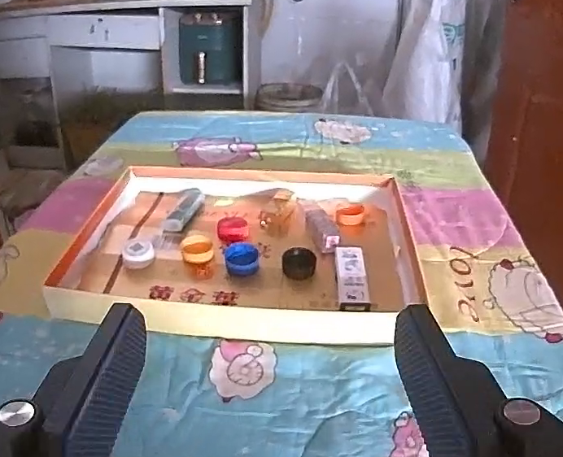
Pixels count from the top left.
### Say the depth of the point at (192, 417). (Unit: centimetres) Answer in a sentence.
The distance between the lens and the point at (192, 417) is 30.9 centimetres.

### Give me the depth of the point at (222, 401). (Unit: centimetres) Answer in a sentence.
The distance between the lens and the point at (222, 401) is 32.1 centimetres.

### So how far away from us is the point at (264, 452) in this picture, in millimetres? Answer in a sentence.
The distance from the camera to the point at (264, 452) is 287 millimetres.

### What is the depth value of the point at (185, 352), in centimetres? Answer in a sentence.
The z-distance from the camera to the point at (185, 352) is 35.9 centimetres.

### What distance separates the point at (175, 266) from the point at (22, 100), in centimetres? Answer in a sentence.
The 3D distance between the point at (175, 266) and the point at (22, 100) comes to 197.5 centimetres.

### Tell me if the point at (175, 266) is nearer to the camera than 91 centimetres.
yes

